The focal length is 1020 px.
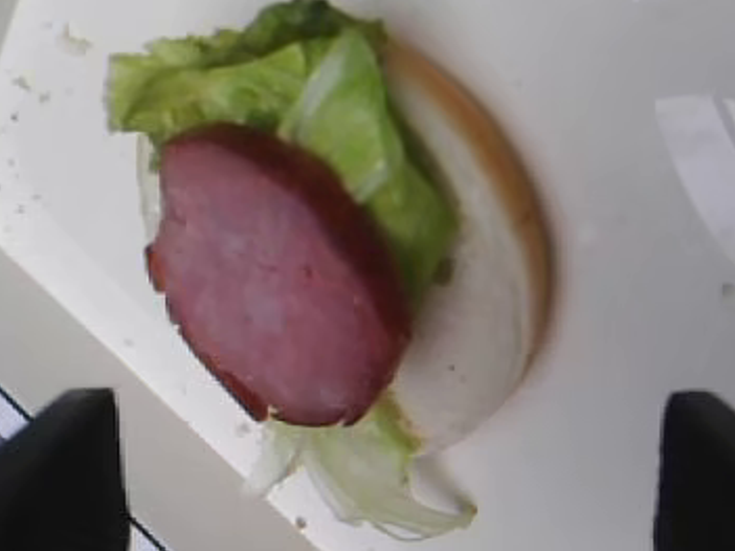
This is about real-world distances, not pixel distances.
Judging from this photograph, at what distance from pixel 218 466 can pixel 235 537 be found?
18 millimetres

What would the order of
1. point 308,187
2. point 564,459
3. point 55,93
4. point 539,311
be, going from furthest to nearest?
point 55,93 → point 564,459 → point 539,311 → point 308,187

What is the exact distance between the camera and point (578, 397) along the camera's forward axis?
20.4 cm

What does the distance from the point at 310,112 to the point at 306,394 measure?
5.2 cm

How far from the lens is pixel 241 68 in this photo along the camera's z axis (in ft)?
0.558

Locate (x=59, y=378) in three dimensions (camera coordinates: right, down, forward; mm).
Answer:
(-78, 26, 267)

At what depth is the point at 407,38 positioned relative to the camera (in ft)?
0.620

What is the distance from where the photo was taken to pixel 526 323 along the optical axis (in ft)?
0.617

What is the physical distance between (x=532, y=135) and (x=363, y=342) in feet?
0.160

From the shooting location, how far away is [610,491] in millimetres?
211

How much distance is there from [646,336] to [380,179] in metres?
0.059

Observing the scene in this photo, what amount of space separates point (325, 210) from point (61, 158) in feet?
0.350

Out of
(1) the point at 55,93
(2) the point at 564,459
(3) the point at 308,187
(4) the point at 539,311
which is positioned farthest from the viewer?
(1) the point at 55,93

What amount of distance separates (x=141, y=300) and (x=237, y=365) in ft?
0.238

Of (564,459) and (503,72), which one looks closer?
(503,72)

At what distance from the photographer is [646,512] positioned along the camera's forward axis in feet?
0.685

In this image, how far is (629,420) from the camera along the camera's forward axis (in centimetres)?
20.1

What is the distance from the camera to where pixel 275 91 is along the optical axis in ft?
0.561

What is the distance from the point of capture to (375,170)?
177 millimetres

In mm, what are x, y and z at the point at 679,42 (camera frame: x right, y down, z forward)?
(51, -38, 164)

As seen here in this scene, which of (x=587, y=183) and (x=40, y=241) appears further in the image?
(x=40, y=241)

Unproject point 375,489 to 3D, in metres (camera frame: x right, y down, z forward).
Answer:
(0.002, 0.045, 0.219)

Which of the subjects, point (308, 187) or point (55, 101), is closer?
point (308, 187)
